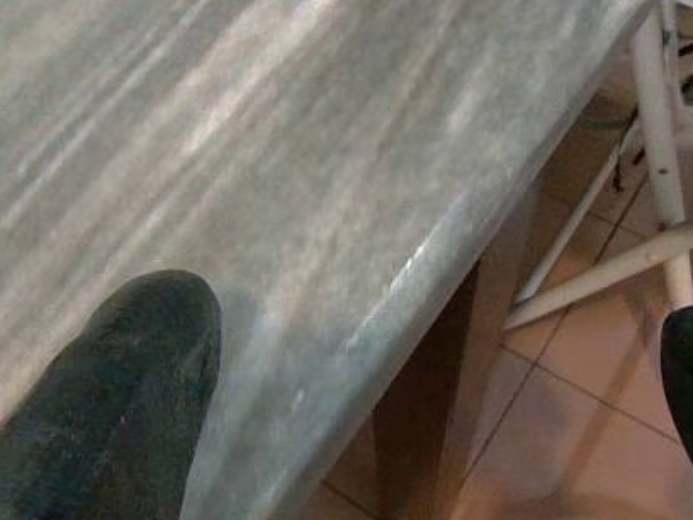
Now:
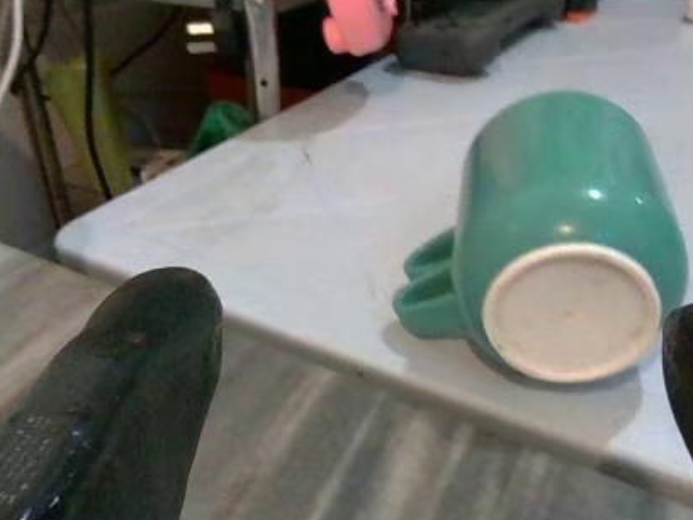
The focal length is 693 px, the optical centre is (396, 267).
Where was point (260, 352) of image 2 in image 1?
out of view
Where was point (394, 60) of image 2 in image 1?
out of view
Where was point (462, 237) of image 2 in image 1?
out of view
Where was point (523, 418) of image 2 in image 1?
out of view
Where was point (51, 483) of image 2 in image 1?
on the gripper
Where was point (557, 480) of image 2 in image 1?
out of view
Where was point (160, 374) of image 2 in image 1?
on the gripper
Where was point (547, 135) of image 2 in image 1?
out of view
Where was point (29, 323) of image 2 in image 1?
out of view
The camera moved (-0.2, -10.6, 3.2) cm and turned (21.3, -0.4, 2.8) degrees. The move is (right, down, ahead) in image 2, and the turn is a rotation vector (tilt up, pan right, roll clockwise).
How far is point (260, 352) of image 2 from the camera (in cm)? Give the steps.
Same point in image 1: out of view, so can't triangulate
Depth by eye: about 26.4 cm
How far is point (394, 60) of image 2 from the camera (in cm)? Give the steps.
Same point in image 1: out of view, so can't triangulate
Depth by eye: about 59.2 cm
